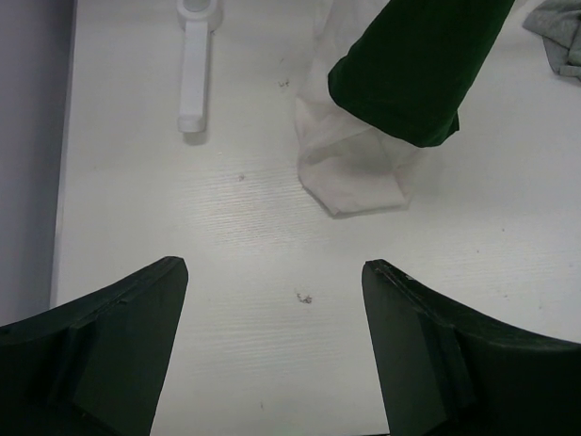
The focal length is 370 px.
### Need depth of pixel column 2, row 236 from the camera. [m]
0.392 meters

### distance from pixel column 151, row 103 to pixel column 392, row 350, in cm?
46.6 centimeters

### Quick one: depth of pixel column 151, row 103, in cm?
47.8 centimeters

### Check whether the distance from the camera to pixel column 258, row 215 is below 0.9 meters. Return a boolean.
True

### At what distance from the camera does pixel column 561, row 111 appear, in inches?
17.5 inches

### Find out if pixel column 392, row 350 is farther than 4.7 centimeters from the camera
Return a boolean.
True

